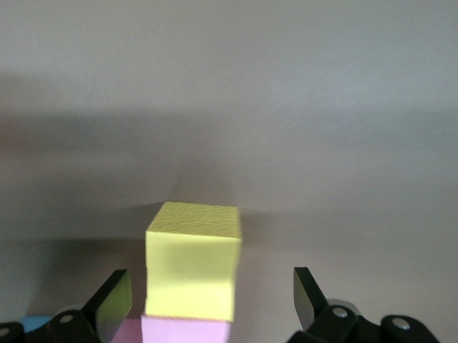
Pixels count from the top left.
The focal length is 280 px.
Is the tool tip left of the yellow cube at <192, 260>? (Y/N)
N

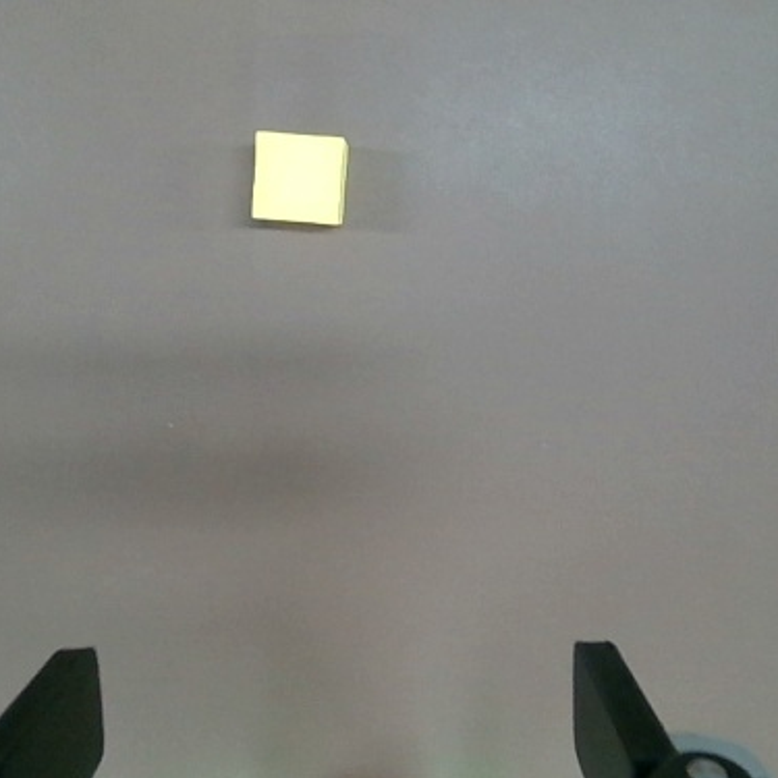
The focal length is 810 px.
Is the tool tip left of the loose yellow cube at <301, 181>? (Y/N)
N

